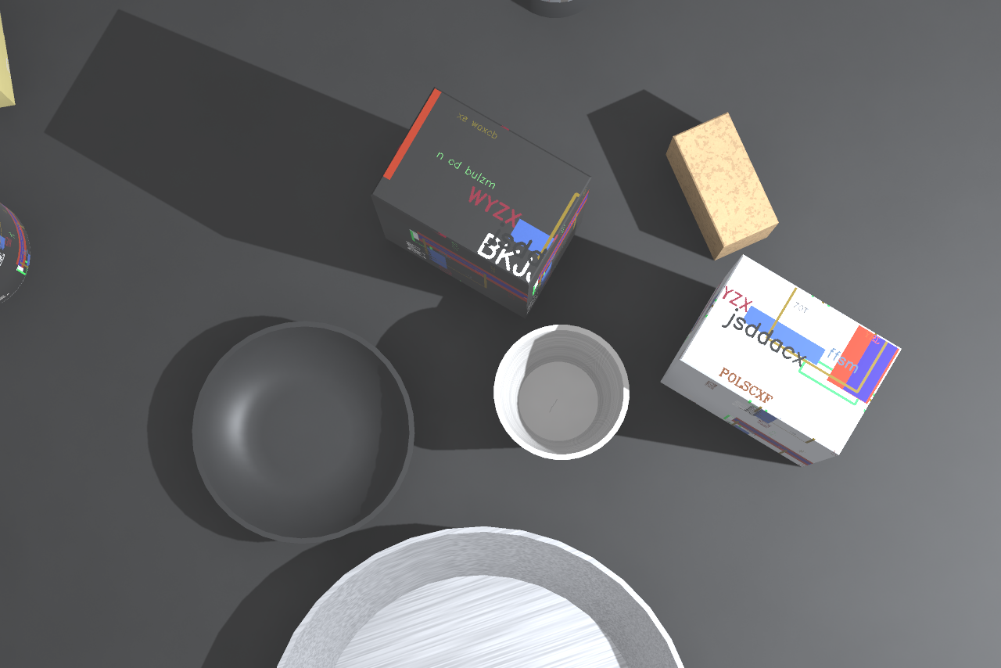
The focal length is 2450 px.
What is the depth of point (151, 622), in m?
1.392
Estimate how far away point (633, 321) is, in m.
1.408
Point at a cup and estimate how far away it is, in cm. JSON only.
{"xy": [561, 392], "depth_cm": 140.0}
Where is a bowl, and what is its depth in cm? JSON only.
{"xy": [303, 432], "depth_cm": 139.8}
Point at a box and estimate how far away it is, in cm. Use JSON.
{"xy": [721, 186], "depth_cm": 135.3}
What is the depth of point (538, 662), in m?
1.386
